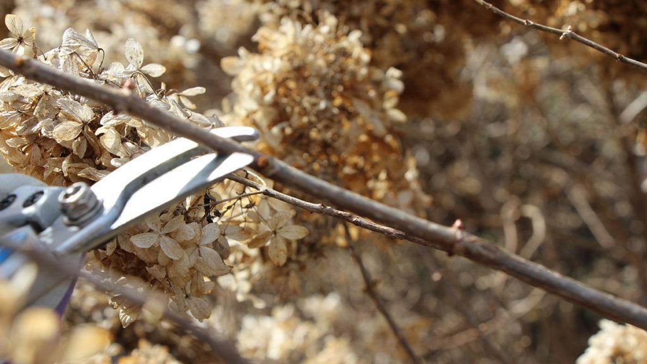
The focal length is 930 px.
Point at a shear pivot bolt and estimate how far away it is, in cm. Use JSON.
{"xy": [78, 201], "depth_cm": 34.2}
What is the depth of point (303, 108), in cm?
49.7
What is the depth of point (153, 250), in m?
0.391
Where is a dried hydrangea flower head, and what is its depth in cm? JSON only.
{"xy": [323, 104], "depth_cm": 49.0}
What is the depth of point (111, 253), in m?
0.398
